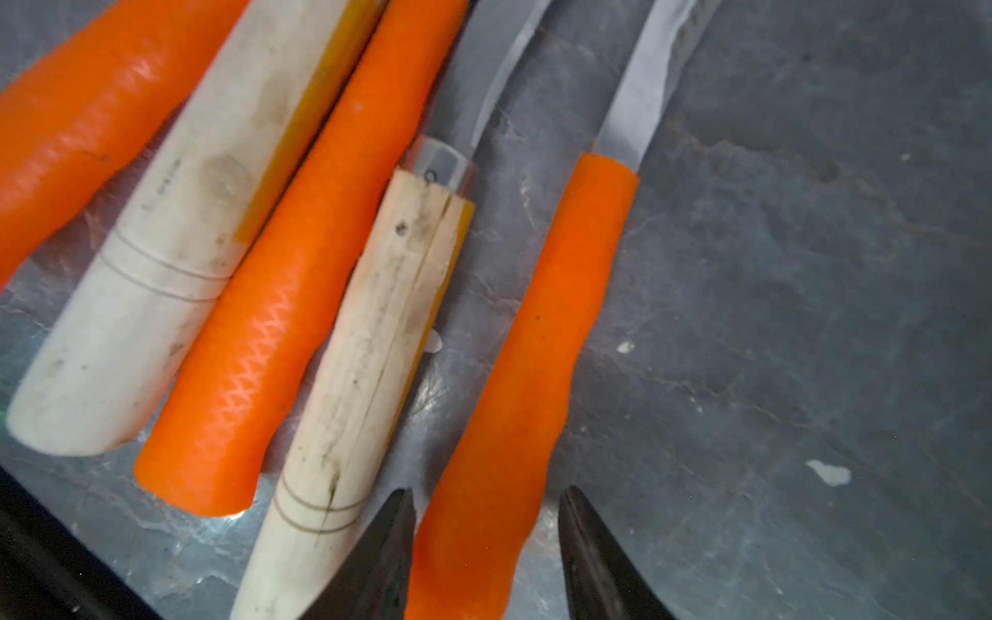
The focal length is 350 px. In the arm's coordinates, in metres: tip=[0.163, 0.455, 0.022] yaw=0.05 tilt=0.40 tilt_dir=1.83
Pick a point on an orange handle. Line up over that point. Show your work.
Orange handle: at (270, 321)
Going straight down, the gripper lands at: (489, 507)
Error right in the picture ≈ -0.056 m
Error up in the picture ≈ 0.048 m
Picture right, in the arm's axes = (cos(yaw), sin(yaw)) = (cos(0.05), sin(0.05)) = (0.999, 0.050)
Picture up, in the arm's axes = (-sin(yaw), cos(yaw)) = (-0.050, 0.999)
Move = error right × picture right + error up × picture up = -0.056 × (0.999, 0.050) + 0.048 × (-0.050, 0.999) = (-0.058, 0.045) m
Target = tip + move = (0.163, 0.455) + (-0.058, 0.045) = (0.105, 0.500) m
Distance to move = √((-0.058)² + 0.045²) = 0.073 m
Lined up to begin with (within 0.02 m)? 0.073 ≥ 0.02, so no
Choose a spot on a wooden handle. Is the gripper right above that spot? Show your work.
Wooden handle: at (398, 285)
Going straight down, the gripper lands at: (489, 507)
Error right in the picture ≈ -0.020 m
Error up in the picture ≈ 0.056 m
Picture right, in the arm's axes = (cos(yaw), sin(yaw)) = (cos(0.05), sin(0.05)) = (0.999, 0.050)
Picture up, in the arm's axes = (-sin(yaw), cos(yaw)) = (-0.050, 0.999)
Move = error right × picture right + error up × picture up = -0.020 × (0.999, 0.050) + 0.056 × (-0.050, 0.999) = (-0.023, 0.055) m
Target = tip + move = (0.163, 0.455) + (-0.023, 0.055) = (0.140, 0.510) m
Distance to move = √((-0.023)² + 0.055²) = 0.060 m
Lined up (within 0.02 m)? 0.060 ≥ 0.02, so no
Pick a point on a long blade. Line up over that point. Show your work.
Long blade: at (677, 22)
Going straight down, the gripper lands at: (489, 507)
Error right in the picture ≈ 0.046 m
Error up in the picture ≈ 0.116 m
Picture right, in the arm's axes = (cos(yaw), sin(yaw)) = (cos(0.05), sin(0.05)) = (0.999, 0.050)
Picture up, in the arm's axes = (-sin(yaw), cos(yaw)) = (-0.050, 0.999)
Move = error right × picture right + error up × picture up = 0.046 × (0.999, 0.050) + 0.116 × (-0.050, 0.999) = (0.040, 0.118) m
Target = tip + move = (0.163, 0.455) + (0.040, 0.118) = (0.203, 0.573) m
Distance to move = √(0.040² + 0.118²) = 0.125 m
Lined up to begin with (within 0.02 m)? 0.125 ≥ 0.02, so no
